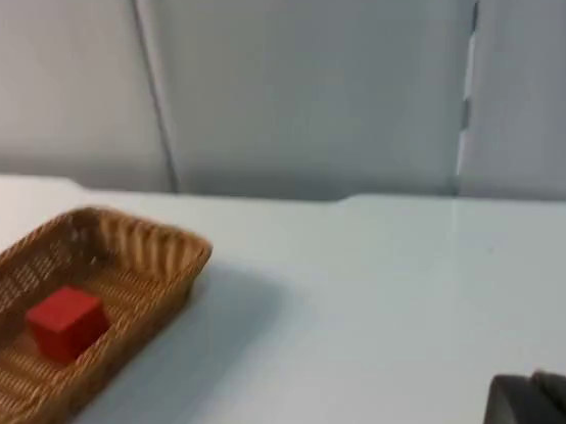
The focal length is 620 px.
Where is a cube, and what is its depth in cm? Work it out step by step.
Pixel: (65, 321)
Endpoints: (37, 345), (99, 301)
Span in the image = √((99 − 37)² + (345 − 301)²) = 76 px
Real span ≈ 7.0 cm
Distance = focal length × real span / span in the image = 620 × 7.0 / 76 = 57.1 cm
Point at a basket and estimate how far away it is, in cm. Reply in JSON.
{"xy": [142, 248], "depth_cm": 70.5}
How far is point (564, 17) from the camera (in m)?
0.695
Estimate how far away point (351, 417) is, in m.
0.545
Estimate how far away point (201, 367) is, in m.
0.598
